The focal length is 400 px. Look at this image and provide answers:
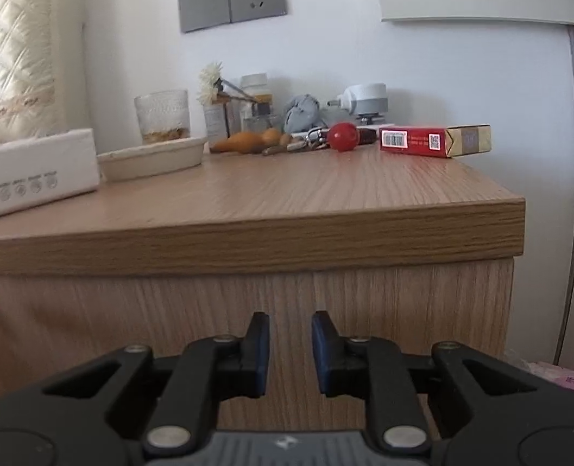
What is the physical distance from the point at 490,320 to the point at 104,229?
0.625 feet

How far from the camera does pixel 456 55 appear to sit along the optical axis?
53.8cm

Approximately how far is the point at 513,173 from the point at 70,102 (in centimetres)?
73.3

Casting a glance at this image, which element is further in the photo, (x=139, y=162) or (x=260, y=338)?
(x=139, y=162)

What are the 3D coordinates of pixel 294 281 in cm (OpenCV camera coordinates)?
(0.3, 2.2, 18.0)

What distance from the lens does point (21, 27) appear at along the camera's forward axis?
0.49 metres

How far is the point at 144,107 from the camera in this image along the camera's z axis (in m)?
0.51

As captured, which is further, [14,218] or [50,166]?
[50,166]

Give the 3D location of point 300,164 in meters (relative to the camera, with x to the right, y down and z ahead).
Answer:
(0.011, -0.055, 0.324)

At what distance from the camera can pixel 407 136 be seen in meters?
0.31

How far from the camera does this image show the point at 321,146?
17.20 inches

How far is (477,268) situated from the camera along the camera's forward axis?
0.538ft

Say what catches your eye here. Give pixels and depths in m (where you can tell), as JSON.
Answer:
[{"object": "shallow bowl", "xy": [153, 157], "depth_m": 0.386}, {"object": "red box", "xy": [434, 140], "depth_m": 0.278}, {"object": "white tissue pack", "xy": [26, 178], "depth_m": 0.289}, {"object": "glass", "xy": [162, 117]}, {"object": "wooden nightstand", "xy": [259, 214], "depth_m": 0.173}, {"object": "red ball", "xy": [344, 136], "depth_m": 0.381}]

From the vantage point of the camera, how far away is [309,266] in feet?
0.56

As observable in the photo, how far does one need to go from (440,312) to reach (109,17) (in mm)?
703

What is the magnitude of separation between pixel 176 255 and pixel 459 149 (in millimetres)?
212

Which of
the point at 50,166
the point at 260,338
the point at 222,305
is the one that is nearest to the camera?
the point at 260,338

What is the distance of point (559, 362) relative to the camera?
2.089 ft
